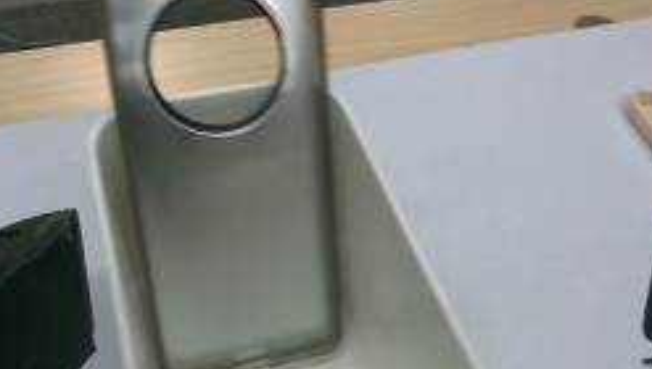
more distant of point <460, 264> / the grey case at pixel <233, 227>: point <460, 264>
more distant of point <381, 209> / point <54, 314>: point <381, 209>
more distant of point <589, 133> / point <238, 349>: point <589, 133>
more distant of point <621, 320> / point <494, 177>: point <494, 177>
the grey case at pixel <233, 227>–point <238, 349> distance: 0.055 metres
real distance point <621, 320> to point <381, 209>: 0.164 metres
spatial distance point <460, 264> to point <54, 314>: 0.245 metres
